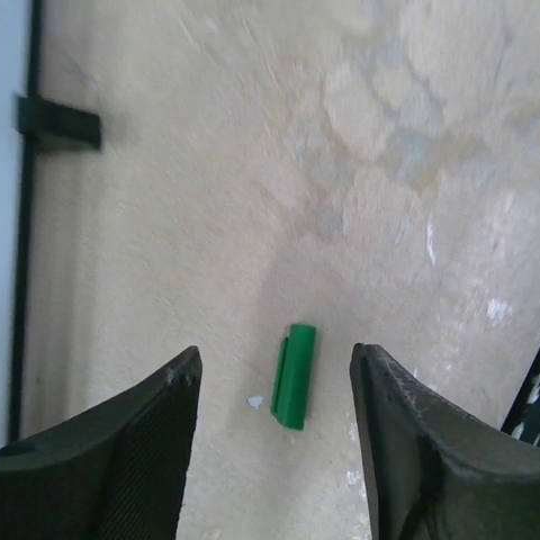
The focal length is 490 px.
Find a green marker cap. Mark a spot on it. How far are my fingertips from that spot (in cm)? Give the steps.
Where the fingertips would meet: pixel (286, 356), depth: about 14.8 cm
Green marker cap: pixel (293, 374), depth: about 19.4 cm
Ahead = object depth - fingertip depth = 19.4 - 14.8 = 4.6 cm
Right of the fingertips: about 0.0 cm
Down from the fingertips: about 1.5 cm
Straight-line distance = sqrt(ahead^2 + right^2 + down^2) = sqrt(4.6^2 + 0.0^2 + 1.5^2) = 4.8 cm
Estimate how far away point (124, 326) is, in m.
0.203
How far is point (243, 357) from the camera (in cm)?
20.2
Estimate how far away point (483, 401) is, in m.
0.202
